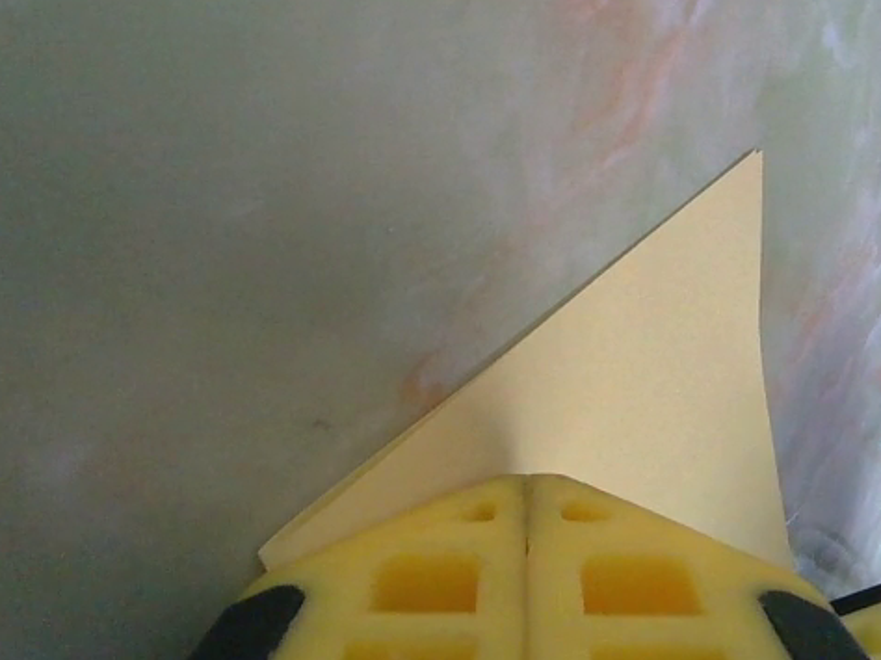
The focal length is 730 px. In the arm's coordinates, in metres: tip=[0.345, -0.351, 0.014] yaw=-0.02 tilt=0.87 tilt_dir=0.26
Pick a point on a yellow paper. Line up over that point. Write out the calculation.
Yellow paper: pixel (632, 393)
Spot straight below the gripper: (524, 466)
Error right in the picture ≈ 0.025 m
Error up in the picture ≈ 0.000 m
Picture right, in the arm's axes = (cos(yaw), sin(yaw)) = (cos(-0.02), sin(-0.02)) = (1.000, -0.020)
Picture up, in the arm's axes = (-sin(yaw), cos(yaw)) = (0.020, 1.000)
Move = error right × picture right + error up × picture up = 0.025 × (1.000, -0.020) + 0.000 × (0.020, 1.000) = (0.025, -0.001) m
Target = tip + move = (0.345, -0.351) + (0.025, -0.001) = (0.370, -0.352) m
Length of the move = √(0.025² + (-0.001)²) = 0.025 m
Already lined up (within 0.02 m)? 0.025 ≥ 0.02, so no
